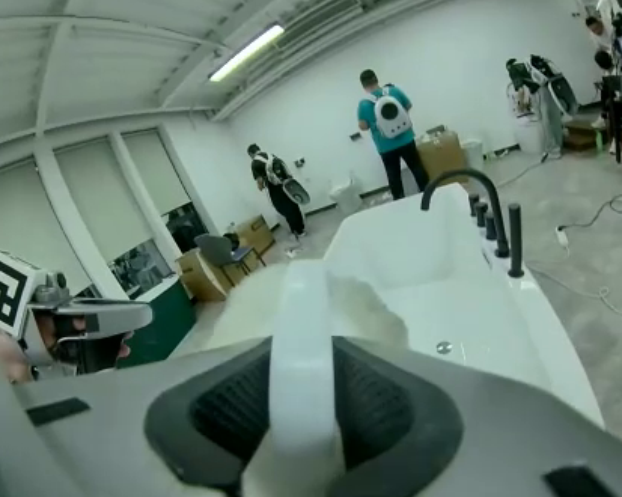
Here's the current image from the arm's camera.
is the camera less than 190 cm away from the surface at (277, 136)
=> no
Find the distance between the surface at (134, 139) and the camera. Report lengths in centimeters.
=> 240.1 cm
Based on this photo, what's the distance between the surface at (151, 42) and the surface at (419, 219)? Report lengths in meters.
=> 2.845 m
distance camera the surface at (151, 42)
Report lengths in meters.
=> 1.429 m
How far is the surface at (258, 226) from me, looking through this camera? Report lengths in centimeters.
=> 332.9 cm
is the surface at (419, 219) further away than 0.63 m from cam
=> yes
